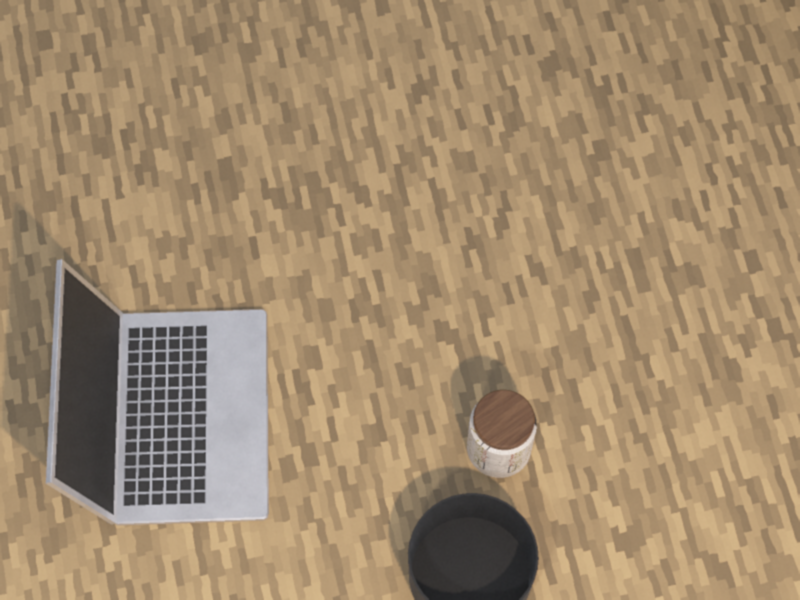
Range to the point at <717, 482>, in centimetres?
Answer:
approximately 240 cm
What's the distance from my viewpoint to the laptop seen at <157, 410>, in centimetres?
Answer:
approximately 242 cm
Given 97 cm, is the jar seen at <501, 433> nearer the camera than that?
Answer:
no
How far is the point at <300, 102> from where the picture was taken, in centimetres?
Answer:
approximately 264 cm
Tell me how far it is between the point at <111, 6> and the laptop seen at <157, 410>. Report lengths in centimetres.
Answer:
approximately 68 cm
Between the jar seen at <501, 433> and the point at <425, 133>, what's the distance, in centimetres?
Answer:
approximately 54 cm
